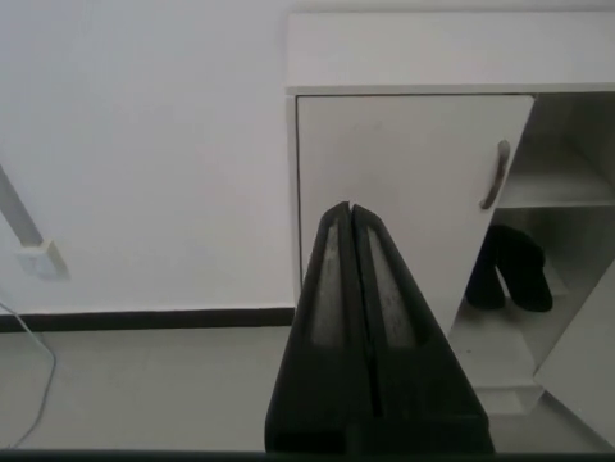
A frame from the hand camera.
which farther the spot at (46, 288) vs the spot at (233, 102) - The spot at (46, 288).
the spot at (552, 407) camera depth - 88.0cm.
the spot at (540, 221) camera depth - 77.7cm.
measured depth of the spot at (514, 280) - 70.5cm.
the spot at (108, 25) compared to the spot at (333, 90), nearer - The spot at (333, 90).
